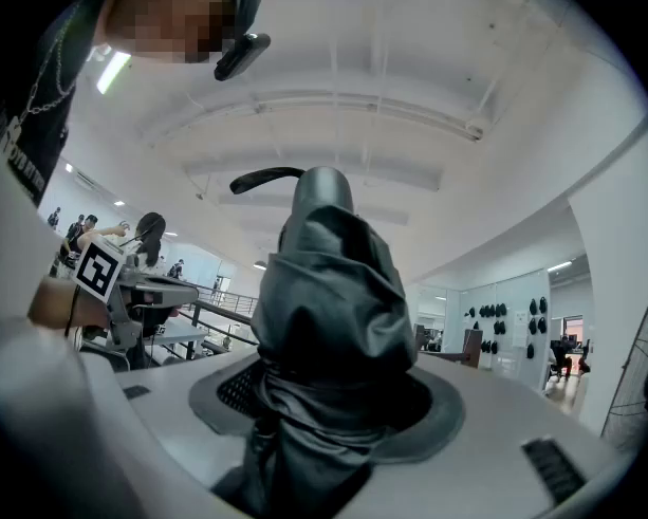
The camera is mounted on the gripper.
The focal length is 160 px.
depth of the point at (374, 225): 4161 millimeters
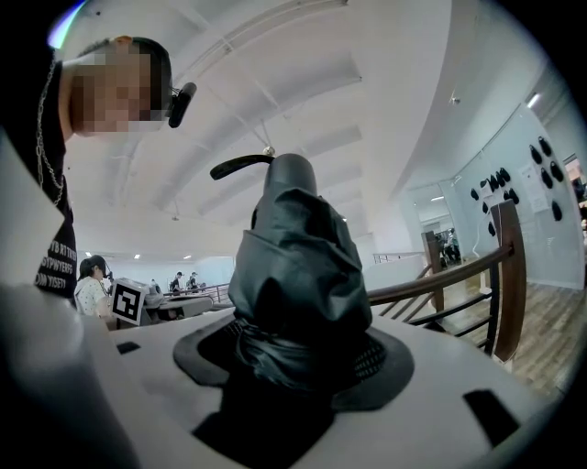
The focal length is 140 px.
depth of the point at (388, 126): 1340 millimeters
